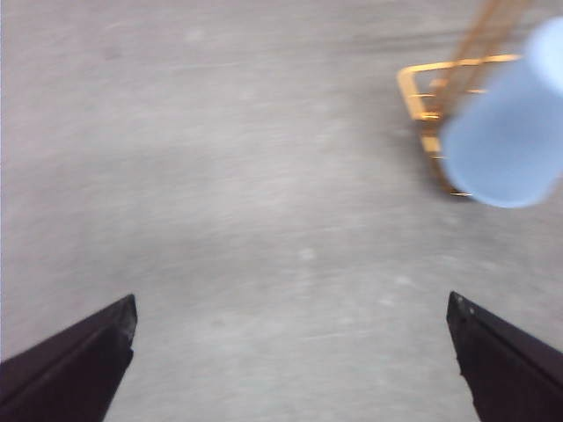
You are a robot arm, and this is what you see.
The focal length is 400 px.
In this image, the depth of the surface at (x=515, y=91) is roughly 224 mm.
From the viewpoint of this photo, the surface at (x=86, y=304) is 293 mm away.
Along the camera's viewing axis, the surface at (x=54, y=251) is 305 mm out.
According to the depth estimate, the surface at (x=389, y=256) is 319 mm from the camera.
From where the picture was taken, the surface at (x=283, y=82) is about 372 mm away.
